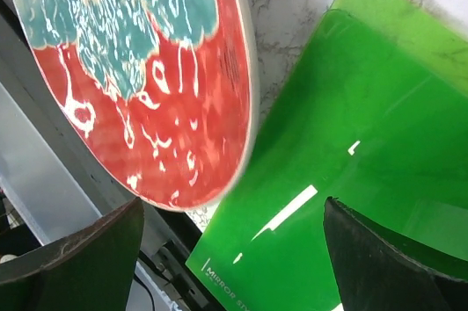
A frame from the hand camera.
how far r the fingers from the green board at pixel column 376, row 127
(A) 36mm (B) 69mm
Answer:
B
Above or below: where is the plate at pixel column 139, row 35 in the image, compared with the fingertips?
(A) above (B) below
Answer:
A
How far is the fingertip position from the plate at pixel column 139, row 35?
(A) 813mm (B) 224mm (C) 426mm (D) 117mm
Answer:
D
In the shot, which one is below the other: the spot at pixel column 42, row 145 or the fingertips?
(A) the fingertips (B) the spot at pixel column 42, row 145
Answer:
A
